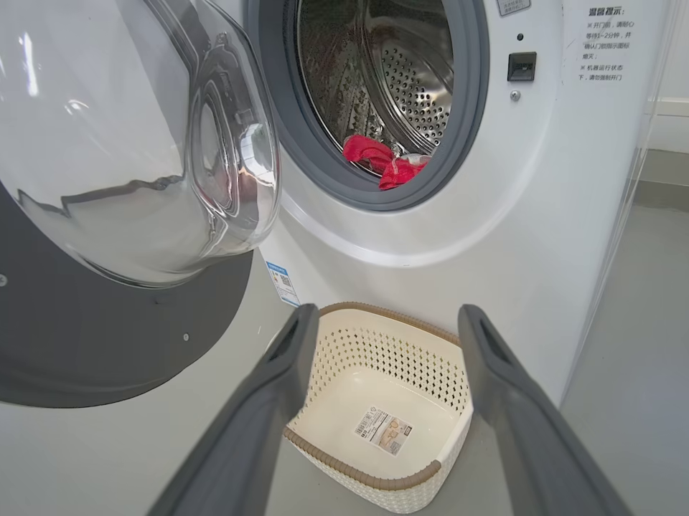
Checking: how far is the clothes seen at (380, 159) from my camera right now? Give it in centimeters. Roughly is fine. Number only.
53
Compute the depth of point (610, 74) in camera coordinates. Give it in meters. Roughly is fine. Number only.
0.22
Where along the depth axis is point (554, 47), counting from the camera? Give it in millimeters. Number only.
247
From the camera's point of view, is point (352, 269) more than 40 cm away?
yes
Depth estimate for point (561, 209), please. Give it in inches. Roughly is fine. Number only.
12
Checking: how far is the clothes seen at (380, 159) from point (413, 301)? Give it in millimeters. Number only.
217
